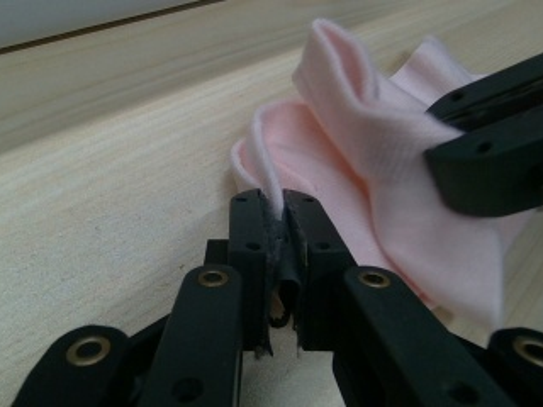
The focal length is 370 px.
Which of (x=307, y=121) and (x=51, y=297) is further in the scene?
(x=307, y=121)

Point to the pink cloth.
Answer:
[355, 160]

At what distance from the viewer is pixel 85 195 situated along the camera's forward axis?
0.11 meters

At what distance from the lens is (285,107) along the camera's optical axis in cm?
12.4

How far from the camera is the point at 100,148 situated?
117 mm

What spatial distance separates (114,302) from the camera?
9.4cm

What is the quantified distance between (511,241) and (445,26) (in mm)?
148

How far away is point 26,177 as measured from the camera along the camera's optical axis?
0.10 metres

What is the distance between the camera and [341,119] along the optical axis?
99 millimetres

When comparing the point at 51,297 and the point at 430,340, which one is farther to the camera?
the point at 51,297

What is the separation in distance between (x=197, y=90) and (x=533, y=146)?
0.11 meters

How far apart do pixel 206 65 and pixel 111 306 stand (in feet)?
0.34

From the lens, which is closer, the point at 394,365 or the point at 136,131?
the point at 394,365

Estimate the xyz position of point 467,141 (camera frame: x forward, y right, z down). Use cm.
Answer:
(8.8, 4.5, -1.4)

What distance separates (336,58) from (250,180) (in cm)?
3.9

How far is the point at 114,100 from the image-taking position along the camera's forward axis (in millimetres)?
128

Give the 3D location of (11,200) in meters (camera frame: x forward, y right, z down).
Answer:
(0.099, -0.075, -0.001)

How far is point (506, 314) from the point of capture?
130 mm
